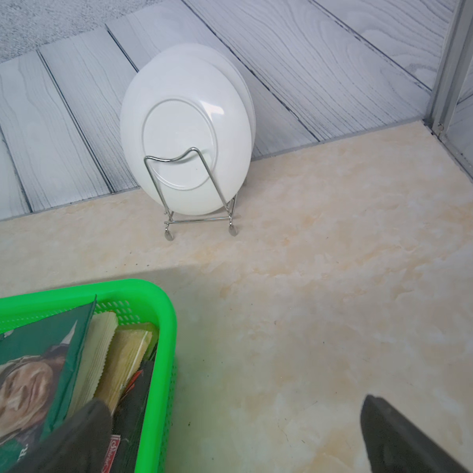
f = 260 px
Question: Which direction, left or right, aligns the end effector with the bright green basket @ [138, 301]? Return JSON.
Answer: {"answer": "left"}

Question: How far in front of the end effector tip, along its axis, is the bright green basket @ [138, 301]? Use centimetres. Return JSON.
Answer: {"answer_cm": 16.6}

